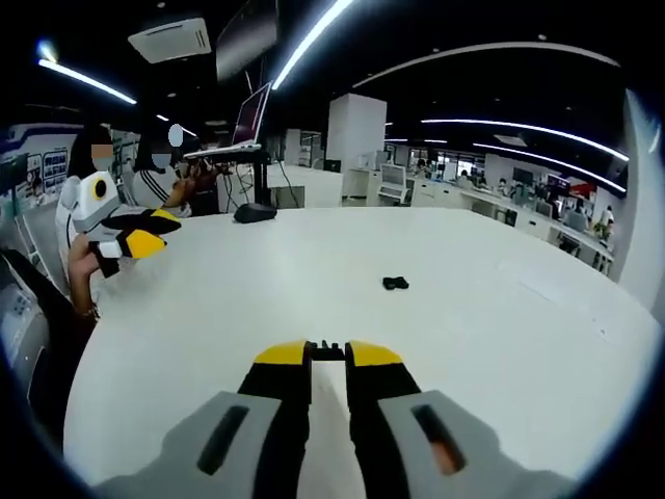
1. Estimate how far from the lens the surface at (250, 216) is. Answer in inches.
17.9 in
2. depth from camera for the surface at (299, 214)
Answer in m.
0.539 m
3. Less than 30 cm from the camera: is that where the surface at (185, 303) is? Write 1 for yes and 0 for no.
1
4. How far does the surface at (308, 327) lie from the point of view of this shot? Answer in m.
0.188 m
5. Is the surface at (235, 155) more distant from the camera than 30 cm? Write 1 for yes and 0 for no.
1
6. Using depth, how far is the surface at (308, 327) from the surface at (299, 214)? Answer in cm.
38.9 cm
